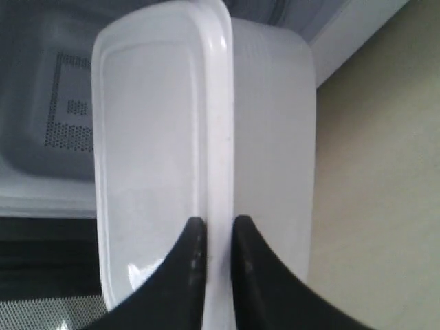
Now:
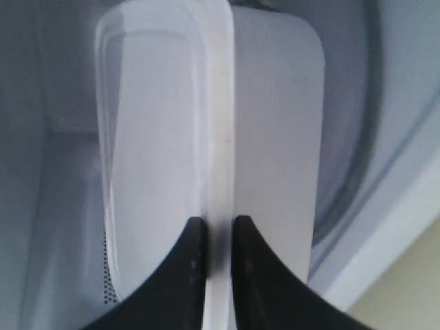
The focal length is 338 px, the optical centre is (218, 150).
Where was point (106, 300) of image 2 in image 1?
[48, 145]
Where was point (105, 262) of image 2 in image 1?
[51, 116]
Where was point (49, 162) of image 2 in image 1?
[12, 17]
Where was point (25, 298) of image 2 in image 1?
out of view
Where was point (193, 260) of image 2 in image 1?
on the gripper
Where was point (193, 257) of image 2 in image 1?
on the gripper
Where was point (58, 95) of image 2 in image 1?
out of view
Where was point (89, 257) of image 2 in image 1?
[37, 108]
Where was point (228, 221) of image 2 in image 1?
moved
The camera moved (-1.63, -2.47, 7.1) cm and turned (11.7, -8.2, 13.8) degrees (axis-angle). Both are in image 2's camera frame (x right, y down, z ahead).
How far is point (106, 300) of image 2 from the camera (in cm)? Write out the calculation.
Match in image 1: (48, 145)
Lens distortion: small
With the camera's turn undone = (48, 145) rotated by (-11.7, 8.2, -13.8) degrees = (112, 247)
Disparity in y = 247 - 300 = -53 px
Pixels from centre = 247 - 150 = 97 px
Depth = (focal length · move down - pixels from centre · move ahead) / disparity = (338 · (-2.47) - 97 · 7.1) / (-53) = (-834.86 - 688.7) / (-53) = -1523.56 / (-53) = 28.7 cm
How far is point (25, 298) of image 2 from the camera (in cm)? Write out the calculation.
Match in image 1: out of view, so can't triangulate
Estimated depth ≈ 27.8 cm
